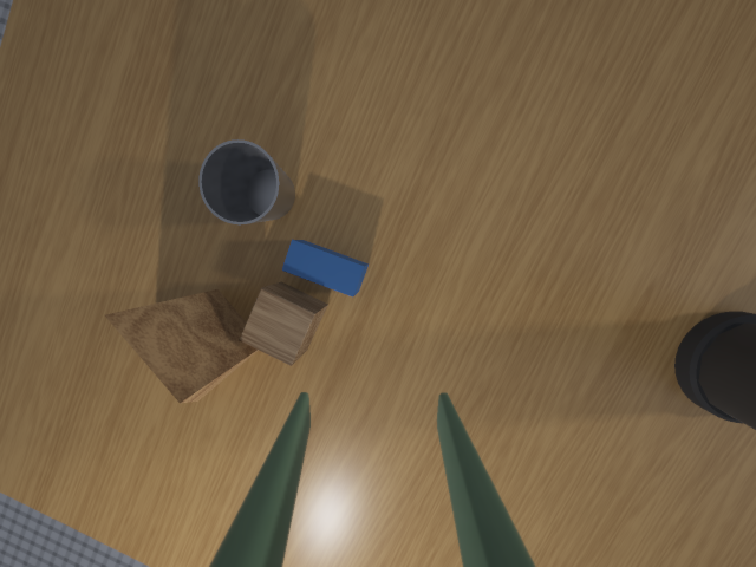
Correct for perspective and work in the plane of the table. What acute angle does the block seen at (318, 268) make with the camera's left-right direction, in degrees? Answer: around 20 degrees
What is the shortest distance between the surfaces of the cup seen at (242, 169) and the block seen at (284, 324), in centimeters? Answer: around 5.0 centimetres
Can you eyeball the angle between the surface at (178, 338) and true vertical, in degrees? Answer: around 0 degrees
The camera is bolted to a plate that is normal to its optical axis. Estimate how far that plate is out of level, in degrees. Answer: around 8 degrees
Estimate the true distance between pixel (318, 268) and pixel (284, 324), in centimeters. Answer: around 5.2 centimetres
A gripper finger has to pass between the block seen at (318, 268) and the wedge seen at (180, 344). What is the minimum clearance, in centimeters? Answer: around 7.0 centimetres
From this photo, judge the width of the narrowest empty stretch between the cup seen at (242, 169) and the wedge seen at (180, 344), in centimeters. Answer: around 7.1 centimetres
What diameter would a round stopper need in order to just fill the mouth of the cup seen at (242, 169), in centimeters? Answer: around 5.7 centimetres
